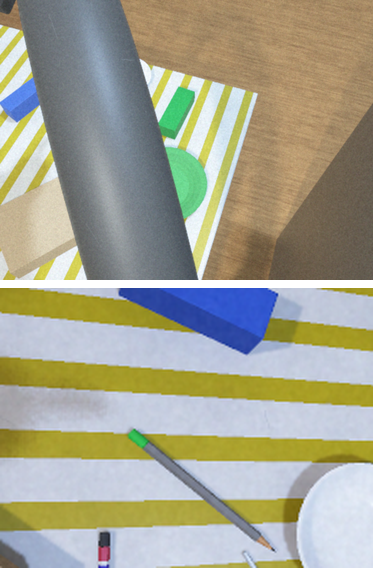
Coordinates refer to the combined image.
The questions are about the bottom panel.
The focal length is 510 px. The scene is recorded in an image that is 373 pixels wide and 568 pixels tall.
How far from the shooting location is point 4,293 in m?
0.411

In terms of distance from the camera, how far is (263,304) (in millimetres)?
399

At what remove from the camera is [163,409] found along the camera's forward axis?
0.418m

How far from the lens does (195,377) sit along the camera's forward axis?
427mm

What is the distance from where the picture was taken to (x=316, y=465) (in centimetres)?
43.3

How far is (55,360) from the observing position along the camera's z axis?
1.343 ft

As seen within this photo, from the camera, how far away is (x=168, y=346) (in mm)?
427

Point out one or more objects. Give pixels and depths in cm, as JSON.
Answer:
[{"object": "bowl", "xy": [358, 534], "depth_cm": 42.6}]
